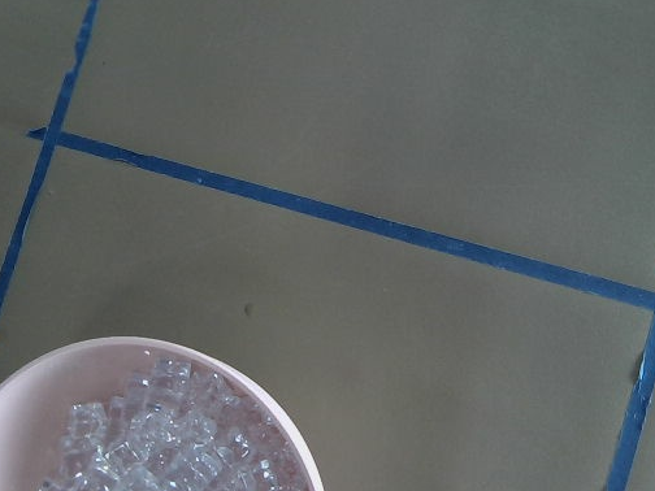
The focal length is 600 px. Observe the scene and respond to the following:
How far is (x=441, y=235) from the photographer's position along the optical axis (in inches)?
14.25

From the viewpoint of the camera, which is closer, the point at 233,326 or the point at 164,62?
the point at 233,326

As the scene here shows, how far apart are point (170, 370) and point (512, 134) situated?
243 mm

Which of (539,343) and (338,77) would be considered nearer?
(539,343)

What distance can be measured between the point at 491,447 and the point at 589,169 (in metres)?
0.172

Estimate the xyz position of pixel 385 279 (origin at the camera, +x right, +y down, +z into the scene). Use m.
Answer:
(0.035, 0.021, 0.365)

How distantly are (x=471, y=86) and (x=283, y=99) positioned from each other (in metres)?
0.118

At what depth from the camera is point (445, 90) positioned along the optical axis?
1.217 feet

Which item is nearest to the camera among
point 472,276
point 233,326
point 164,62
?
point 472,276

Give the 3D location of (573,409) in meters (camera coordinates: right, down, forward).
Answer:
(0.140, 0.094, 0.336)

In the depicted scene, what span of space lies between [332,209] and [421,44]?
0.385 feet

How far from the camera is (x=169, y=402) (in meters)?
0.339

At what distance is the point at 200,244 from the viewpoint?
0.391m

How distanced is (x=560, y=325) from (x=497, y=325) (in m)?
0.036

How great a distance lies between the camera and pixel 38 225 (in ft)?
1.363

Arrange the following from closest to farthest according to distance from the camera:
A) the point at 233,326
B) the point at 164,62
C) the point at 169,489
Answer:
the point at 169,489
the point at 233,326
the point at 164,62

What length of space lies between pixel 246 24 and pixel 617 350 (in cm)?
30.7

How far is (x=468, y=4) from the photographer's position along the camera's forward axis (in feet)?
1.228

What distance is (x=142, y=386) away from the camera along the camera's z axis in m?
0.341

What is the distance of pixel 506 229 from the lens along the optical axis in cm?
35.5

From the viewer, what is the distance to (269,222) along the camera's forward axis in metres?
0.384

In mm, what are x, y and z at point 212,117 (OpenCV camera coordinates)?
(-75, -84, 399)
